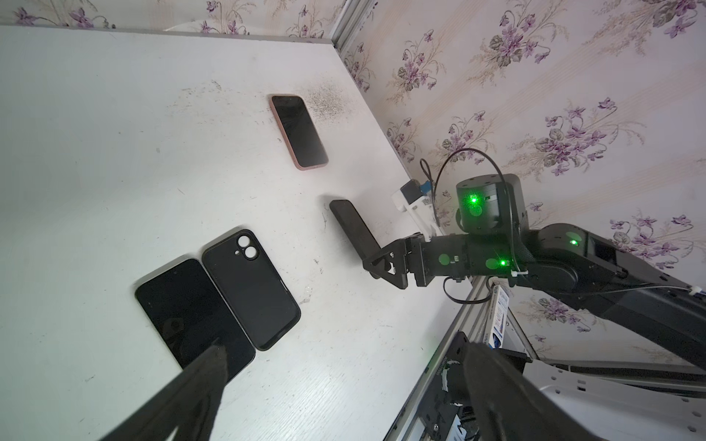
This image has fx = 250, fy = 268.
the phone at (302,141) sideways distance from gripper ... 8.8 centimeters left.
the black rectangle at (179,299) left/right from fingers ... 20.2 centimeters left.
